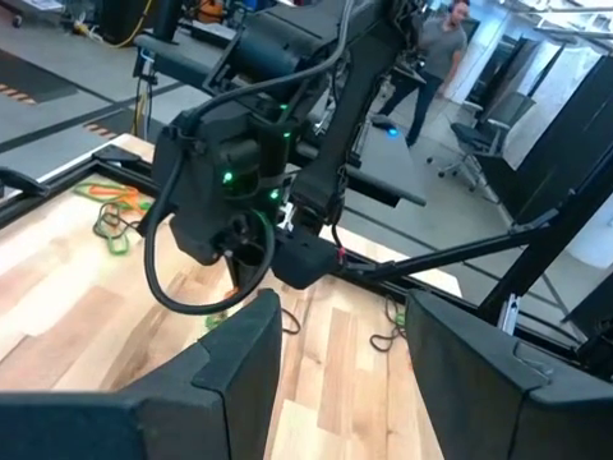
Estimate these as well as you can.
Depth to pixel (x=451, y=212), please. 364.0 cm
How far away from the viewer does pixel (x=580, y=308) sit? 268.2 cm
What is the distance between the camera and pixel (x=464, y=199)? 406.0 cm
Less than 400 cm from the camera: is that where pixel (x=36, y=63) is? yes
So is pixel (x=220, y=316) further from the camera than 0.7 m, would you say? no
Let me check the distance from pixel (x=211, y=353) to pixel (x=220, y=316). 49.0 cm
